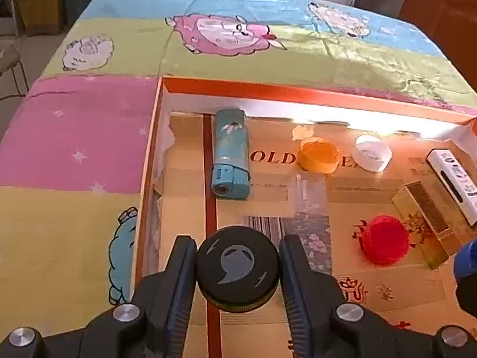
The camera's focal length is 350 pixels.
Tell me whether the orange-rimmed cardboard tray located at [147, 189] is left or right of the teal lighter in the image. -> left
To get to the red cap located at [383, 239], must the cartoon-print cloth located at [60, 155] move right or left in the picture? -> right
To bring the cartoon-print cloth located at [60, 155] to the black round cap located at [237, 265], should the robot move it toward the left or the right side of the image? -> right
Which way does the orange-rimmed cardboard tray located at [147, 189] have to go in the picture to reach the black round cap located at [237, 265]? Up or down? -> down
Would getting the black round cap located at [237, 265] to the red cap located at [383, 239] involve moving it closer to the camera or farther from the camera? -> farther
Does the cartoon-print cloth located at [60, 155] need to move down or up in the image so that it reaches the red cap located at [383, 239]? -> down
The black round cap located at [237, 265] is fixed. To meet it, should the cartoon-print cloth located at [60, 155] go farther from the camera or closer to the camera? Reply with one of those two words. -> closer
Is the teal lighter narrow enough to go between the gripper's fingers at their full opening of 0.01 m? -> no
